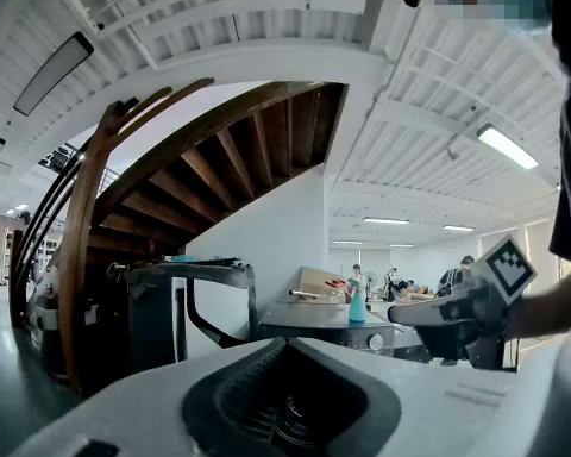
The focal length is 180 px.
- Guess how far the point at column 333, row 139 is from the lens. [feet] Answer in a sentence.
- I'd estimate 5.8 feet.
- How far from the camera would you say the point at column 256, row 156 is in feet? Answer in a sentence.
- The point at column 256, row 156 sits about 5.4 feet away.
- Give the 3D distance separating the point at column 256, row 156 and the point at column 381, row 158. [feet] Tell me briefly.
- Roughly 5.9 feet in a straight line.
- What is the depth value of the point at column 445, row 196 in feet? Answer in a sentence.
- Its depth is about 10.0 feet.
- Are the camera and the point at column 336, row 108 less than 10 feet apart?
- Yes.
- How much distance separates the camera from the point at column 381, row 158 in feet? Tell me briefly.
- Close to 7.7 feet.
